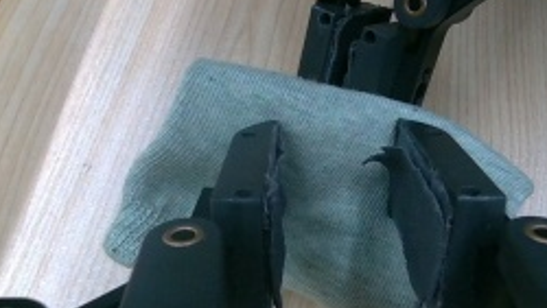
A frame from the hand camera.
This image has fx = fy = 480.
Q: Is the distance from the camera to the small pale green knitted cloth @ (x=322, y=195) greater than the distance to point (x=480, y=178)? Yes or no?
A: Yes
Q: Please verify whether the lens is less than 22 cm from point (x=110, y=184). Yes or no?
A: Yes
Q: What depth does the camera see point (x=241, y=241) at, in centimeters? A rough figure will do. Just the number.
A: 7
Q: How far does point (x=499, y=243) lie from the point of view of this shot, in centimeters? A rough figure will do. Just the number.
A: 7
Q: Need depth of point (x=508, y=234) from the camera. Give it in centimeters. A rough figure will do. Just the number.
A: 7
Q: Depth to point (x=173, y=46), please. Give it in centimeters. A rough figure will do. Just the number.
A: 17
